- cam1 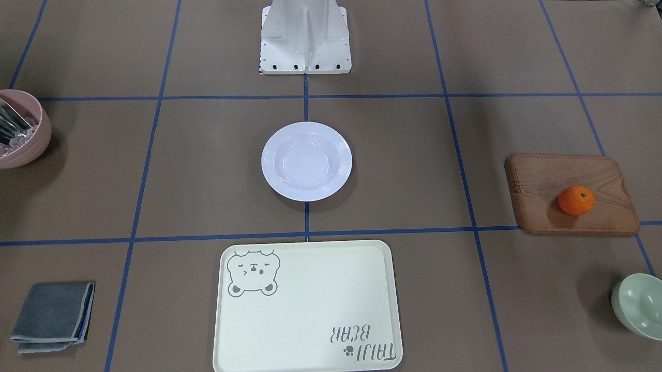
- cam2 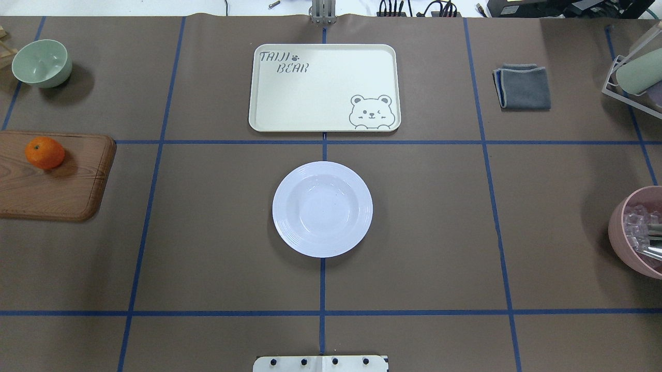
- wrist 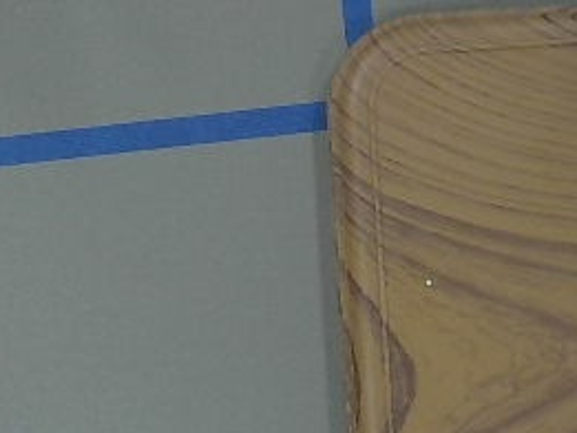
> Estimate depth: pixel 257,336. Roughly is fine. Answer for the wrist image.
about 350 mm
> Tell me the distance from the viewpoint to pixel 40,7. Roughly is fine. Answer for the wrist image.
about 351 mm
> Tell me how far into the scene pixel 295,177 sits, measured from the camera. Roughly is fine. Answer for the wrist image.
about 349 mm
